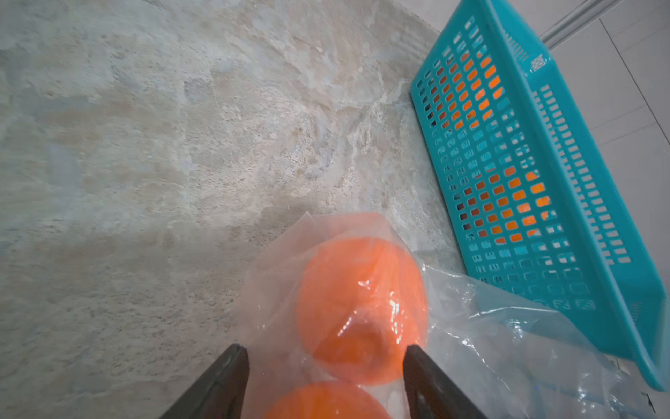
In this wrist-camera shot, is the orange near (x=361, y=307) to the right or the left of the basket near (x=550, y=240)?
Left.

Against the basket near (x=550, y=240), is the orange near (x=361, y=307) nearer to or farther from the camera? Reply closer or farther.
Closer.

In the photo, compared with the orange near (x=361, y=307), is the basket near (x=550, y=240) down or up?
Up.

